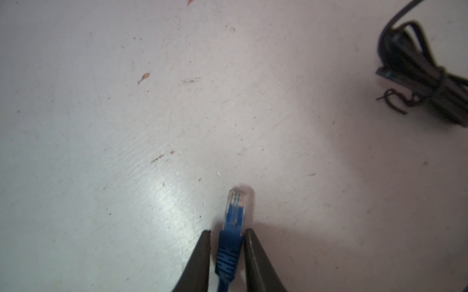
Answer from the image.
Operator: Along the approach axis only, how far from the fingertips to the plug near column 236, row 210? No need to be exact. Tell me briefly.
Robot: It's 6 mm.
Operator: Could you tell me how far to the left or right the plug near column 236, row 210 is from the fingers? No need to be exact. Tell me briefly.
Robot: That's 8 mm right.
